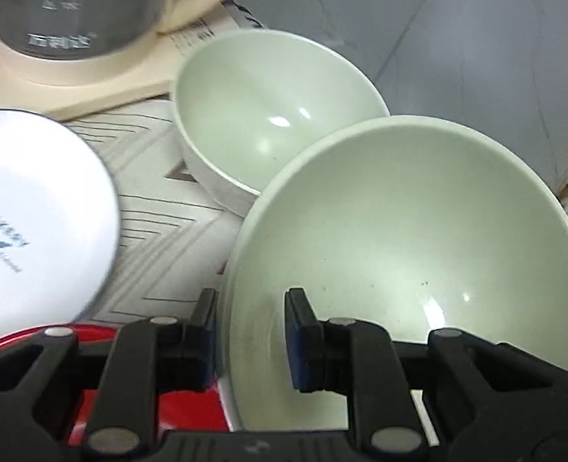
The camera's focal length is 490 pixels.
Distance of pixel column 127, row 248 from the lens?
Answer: 304 mm
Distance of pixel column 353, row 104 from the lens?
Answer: 348 mm
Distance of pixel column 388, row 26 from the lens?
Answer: 909 mm
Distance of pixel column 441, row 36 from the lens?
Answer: 892 mm
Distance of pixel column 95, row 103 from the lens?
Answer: 327 mm
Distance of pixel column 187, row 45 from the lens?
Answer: 375 mm
